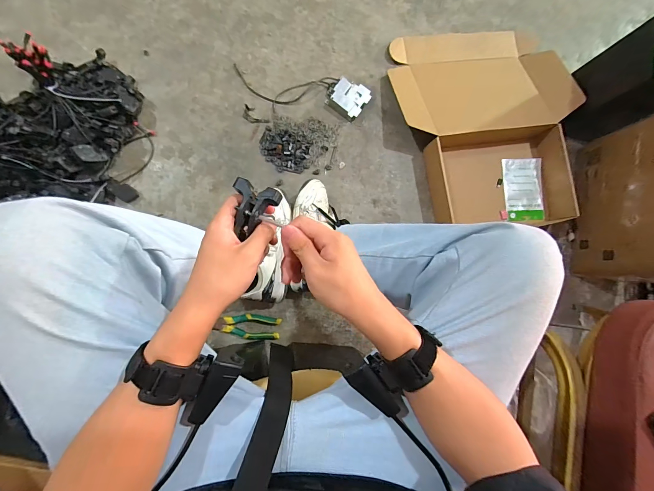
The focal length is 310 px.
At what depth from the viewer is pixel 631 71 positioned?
27.81 inches

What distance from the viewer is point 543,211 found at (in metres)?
0.900

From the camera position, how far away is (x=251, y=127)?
0.804 m

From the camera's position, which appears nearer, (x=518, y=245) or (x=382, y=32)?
(x=518, y=245)

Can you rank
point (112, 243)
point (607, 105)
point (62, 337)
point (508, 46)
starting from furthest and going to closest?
point (508, 46) → point (607, 105) → point (112, 243) → point (62, 337)

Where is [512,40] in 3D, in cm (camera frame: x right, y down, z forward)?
(54.8, -60.4, 90.3)

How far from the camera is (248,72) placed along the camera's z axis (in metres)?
0.813

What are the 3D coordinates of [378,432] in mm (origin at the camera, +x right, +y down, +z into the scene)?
(60, 216, 354)

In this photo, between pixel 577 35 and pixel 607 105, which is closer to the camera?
pixel 607 105

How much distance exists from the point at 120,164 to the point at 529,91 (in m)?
1.119

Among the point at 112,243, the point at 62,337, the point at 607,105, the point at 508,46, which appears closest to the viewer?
the point at 62,337

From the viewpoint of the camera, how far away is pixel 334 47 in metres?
0.843

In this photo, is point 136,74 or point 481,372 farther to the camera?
point 136,74

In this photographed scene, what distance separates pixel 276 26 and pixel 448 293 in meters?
0.837

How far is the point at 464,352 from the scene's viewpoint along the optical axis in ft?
1.148

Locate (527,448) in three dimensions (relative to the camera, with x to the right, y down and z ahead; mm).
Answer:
(196, 199, 300)

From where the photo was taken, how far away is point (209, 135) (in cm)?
78.6

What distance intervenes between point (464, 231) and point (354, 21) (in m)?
0.749

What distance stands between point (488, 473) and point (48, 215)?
1.602ft

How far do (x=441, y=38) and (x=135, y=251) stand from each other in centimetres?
97.1

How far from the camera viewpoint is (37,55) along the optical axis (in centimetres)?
59.0

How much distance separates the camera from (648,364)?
0.382 metres

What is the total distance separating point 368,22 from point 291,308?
2.680 feet
